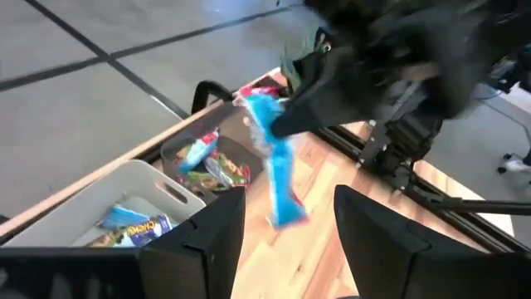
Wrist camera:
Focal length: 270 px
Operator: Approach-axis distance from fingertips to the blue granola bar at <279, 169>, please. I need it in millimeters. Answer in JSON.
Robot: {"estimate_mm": 85}
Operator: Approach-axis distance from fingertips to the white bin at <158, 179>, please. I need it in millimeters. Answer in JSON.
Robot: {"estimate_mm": 242}
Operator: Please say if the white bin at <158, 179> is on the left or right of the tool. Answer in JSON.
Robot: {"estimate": "left"}
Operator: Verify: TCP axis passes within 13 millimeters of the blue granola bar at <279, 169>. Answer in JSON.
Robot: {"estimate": false}
